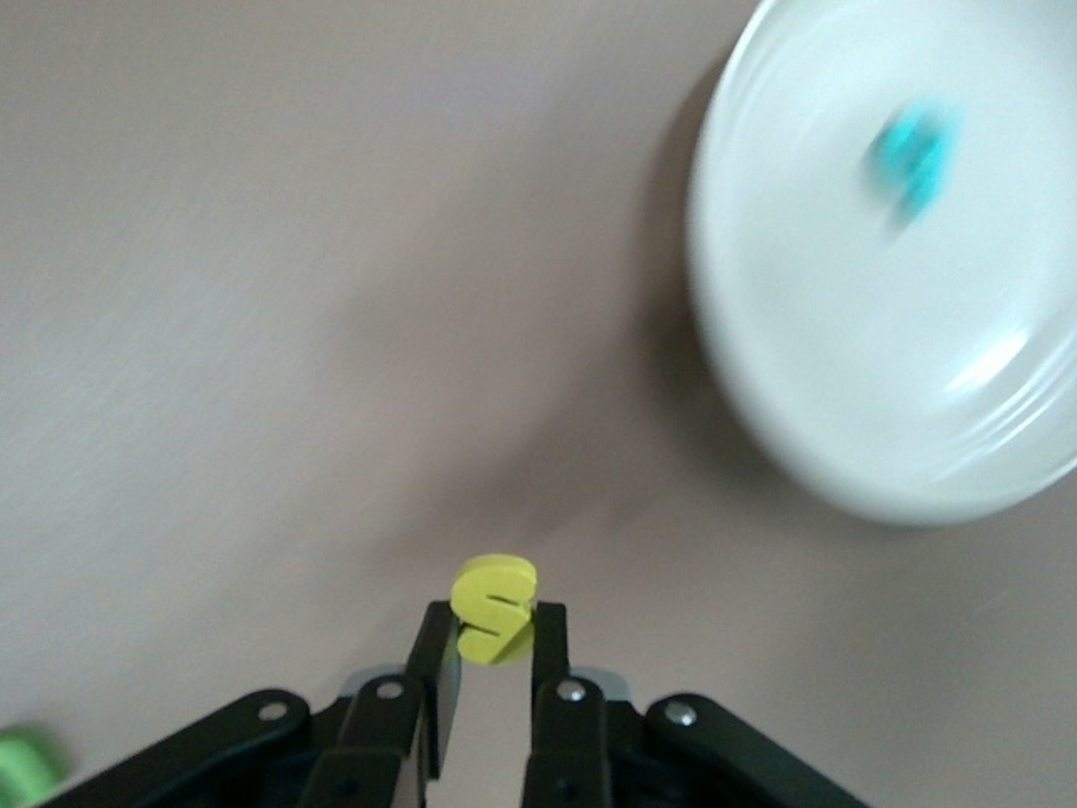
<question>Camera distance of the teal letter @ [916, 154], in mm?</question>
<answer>223</answer>
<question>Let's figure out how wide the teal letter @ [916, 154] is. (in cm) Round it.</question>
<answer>4</answer>
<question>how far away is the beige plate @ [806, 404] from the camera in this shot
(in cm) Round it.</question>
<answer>23</answer>
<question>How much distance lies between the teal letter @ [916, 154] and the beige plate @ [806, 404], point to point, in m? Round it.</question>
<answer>0.09</answer>
